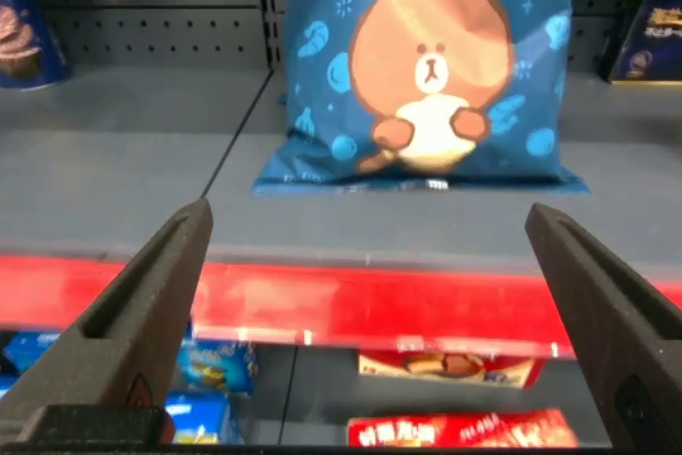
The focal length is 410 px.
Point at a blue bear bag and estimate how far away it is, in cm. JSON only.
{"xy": [427, 77], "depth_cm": 21.3}
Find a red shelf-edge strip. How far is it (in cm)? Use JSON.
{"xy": [371, 309], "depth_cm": 21.4}
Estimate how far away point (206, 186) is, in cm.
26.8
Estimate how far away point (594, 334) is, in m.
0.090
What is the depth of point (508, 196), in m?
0.250
